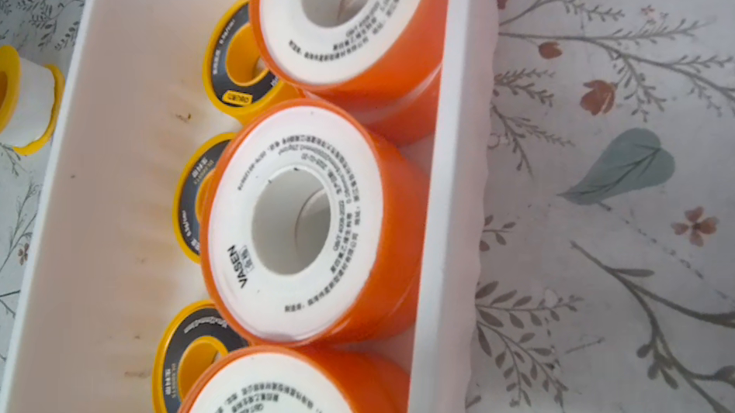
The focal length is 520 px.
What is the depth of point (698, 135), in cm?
16.1
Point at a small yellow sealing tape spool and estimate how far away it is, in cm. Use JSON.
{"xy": [241, 84], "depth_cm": 22.9}
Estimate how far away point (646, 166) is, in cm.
16.6
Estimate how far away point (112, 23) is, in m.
0.21
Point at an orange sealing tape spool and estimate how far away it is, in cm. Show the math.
Pixel: (344, 185)
Edge pixels: (304, 344), (323, 102)
Apparent size = √((323 - 304)² + (344 - 102)²) = 243 px
Real size ≈ 6.8 cm
Depth = focal length · real size / apparent size = 520 · 6.8 / 243 = 14.6 cm
